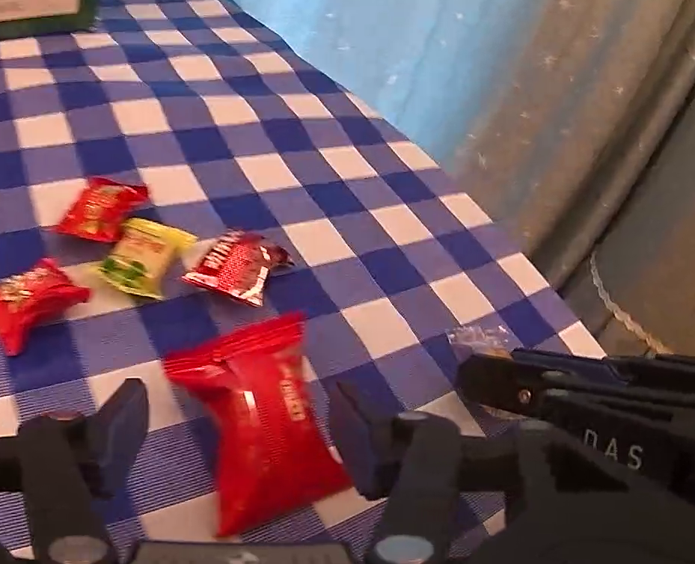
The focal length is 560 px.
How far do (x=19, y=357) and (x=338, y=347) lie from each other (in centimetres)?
12.6

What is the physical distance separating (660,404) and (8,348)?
0.697 feet

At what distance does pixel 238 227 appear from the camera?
0.259m

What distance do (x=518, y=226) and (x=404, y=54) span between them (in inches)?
20.56

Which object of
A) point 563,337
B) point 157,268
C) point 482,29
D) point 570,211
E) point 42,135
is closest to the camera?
point 157,268

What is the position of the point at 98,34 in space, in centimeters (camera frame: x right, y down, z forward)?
(-17.4, -18.0, 34.3)

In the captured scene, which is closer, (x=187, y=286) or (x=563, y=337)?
(x=187, y=286)

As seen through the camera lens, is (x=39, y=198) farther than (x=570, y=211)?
No

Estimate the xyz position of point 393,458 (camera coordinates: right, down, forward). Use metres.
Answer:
(0.009, 0.032, 0.099)

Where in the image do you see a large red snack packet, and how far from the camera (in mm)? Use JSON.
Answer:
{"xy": [268, 424], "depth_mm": 150}

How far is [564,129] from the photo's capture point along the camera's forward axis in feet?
3.321

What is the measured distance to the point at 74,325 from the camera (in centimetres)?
19.1

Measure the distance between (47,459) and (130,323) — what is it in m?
0.132

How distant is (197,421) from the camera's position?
18.6 centimetres

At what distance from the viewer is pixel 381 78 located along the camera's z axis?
81.7cm

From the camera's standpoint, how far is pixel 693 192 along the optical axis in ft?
3.031

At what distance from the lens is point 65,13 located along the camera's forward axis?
0.319 m

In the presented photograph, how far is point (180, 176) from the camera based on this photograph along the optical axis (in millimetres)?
268
